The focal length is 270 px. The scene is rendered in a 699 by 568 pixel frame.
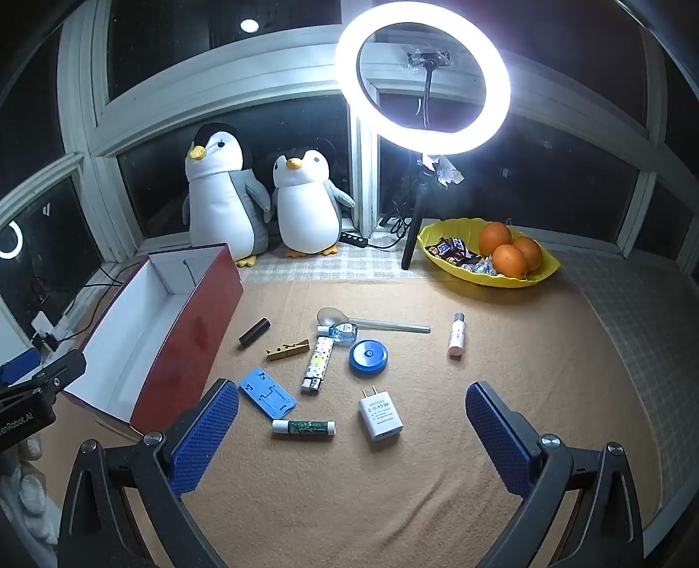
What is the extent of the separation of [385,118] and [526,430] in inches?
17.76

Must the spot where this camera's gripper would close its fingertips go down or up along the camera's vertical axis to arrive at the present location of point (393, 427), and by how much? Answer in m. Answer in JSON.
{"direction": "down", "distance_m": 0.095}

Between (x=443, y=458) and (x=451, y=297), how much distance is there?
270mm

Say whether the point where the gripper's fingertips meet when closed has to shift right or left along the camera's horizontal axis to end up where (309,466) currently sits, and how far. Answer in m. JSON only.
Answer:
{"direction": "left", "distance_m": 0.046}

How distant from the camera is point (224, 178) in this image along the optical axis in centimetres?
42.8

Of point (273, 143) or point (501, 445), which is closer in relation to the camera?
point (501, 445)

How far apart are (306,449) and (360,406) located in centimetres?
7.9

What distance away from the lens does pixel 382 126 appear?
0.38 m

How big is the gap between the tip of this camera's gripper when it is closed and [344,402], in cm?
20.0

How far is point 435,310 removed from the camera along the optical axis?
41.7 centimetres

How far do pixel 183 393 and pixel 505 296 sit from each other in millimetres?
525

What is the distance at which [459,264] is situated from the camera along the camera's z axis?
470 mm

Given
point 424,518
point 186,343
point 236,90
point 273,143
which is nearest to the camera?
point 424,518

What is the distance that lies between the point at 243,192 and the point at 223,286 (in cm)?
20.2

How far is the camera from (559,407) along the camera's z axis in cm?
26.9

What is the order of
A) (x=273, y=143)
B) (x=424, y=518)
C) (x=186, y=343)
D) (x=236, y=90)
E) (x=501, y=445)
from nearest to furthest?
1. (x=501, y=445)
2. (x=424, y=518)
3. (x=186, y=343)
4. (x=236, y=90)
5. (x=273, y=143)

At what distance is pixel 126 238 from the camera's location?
583 mm

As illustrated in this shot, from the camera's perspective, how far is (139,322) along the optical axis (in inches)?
15.12

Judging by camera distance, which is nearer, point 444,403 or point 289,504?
point 289,504

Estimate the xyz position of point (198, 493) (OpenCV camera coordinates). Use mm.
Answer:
(-175, 217, 215)

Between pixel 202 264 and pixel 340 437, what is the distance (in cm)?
36.3

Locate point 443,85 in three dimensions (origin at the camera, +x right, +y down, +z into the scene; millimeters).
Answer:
(166, -392, 345)

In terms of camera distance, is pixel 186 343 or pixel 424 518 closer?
pixel 424 518

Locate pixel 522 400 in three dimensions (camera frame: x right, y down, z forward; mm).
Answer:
(229, 128, 290)

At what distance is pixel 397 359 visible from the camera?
35.3 centimetres

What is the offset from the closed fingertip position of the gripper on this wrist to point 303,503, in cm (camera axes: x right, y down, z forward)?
(-5.0, 17.1, 9.1)

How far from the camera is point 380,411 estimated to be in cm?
27.7
